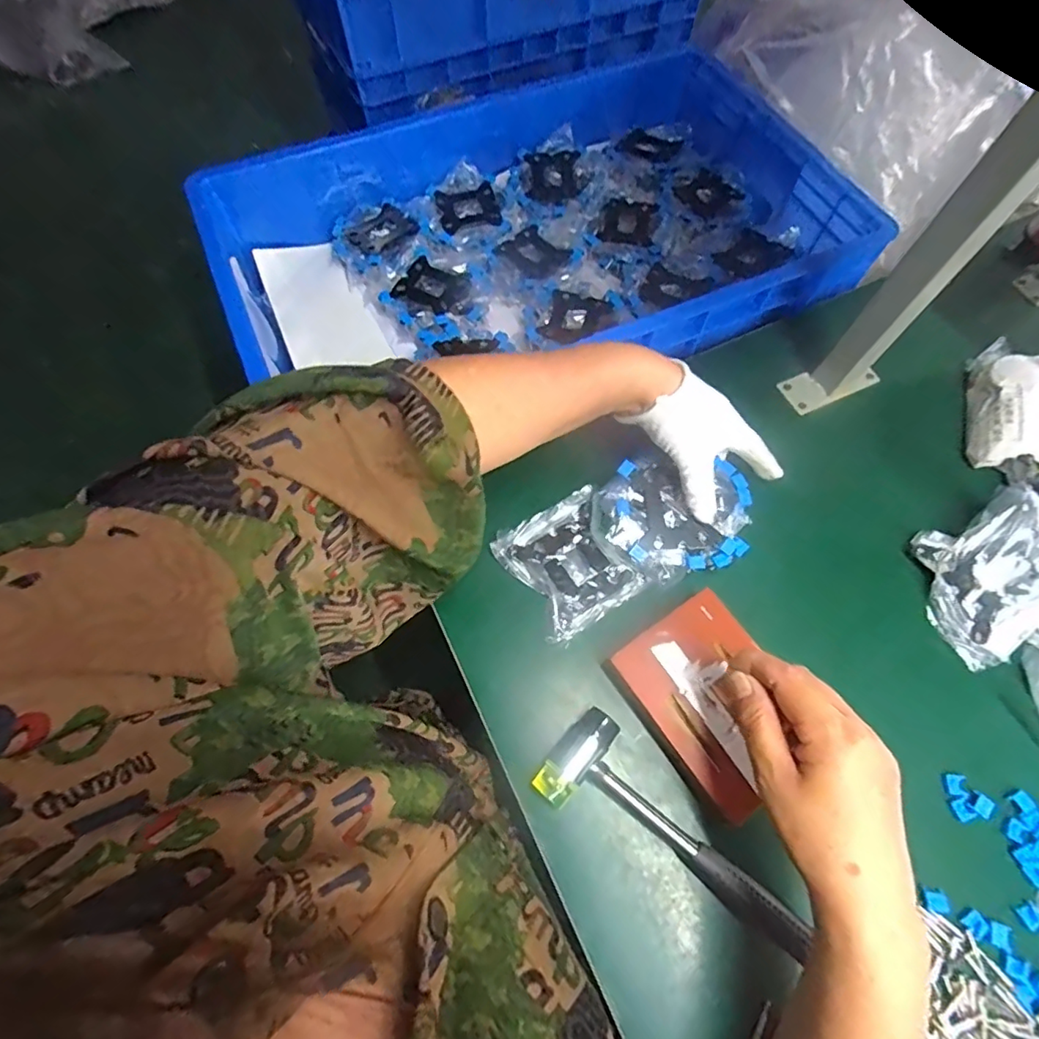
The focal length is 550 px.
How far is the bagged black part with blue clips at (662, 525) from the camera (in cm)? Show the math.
Edges: (591, 517), (749, 517)
True size ≈ 13.5 cm
Size in the image = 749 - 591 = 158 px
Depth = focal length × true size / size in the image = 550 × 13.5 / 158 = 47.0 cm
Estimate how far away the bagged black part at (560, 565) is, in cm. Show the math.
Edges: (536, 512), (599, 620)
True size ≈ 10.7 cm
Size in the image = √((599 - 536)² + (620 - 512)²) = 125 px
Depth = focal length × true size / size in the image = 550 × 10.7 / 125 = 47.1 cm
